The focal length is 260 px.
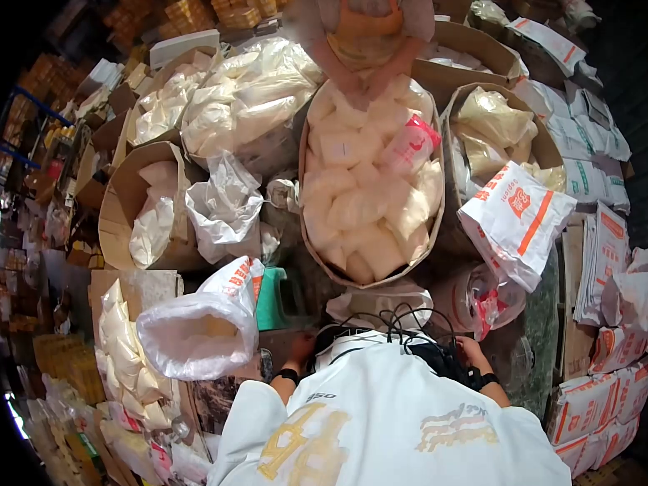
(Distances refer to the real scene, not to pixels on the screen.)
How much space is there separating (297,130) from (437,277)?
3.599 ft

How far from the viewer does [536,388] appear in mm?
1108

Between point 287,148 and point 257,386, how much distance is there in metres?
0.990

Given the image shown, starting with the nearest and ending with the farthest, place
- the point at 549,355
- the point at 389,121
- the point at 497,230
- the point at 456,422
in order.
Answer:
the point at 456,422
the point at 497,230
the point at 389,121
the point at 549,355

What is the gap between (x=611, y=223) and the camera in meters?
0.926

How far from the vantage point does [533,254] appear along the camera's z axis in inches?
27.16

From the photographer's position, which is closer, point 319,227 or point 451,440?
point 451,440

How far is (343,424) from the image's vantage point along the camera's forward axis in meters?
0.259

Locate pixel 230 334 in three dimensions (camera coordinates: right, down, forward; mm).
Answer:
(-423, 390, 1023)

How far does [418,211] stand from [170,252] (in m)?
1.041

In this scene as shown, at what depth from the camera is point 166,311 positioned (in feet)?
2.022

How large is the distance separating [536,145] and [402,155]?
0.795m

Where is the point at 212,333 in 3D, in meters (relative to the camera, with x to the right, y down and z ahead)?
(-0.472, 0.357, 0.936)

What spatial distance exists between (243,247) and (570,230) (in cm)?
203.3

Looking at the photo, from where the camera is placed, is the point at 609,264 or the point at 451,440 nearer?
the point at 451,440

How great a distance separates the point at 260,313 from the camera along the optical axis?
3.646 ft

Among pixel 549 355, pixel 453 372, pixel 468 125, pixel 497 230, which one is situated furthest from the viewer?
pixel 549 355

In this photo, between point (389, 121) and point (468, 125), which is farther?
point (468, 125)

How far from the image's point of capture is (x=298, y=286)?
1451 millimetres

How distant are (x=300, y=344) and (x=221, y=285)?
310mm

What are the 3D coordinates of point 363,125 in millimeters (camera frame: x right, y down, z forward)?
(128, -428, 858)

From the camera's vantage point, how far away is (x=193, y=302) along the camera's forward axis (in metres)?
0.629

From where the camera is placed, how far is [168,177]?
1258 mm
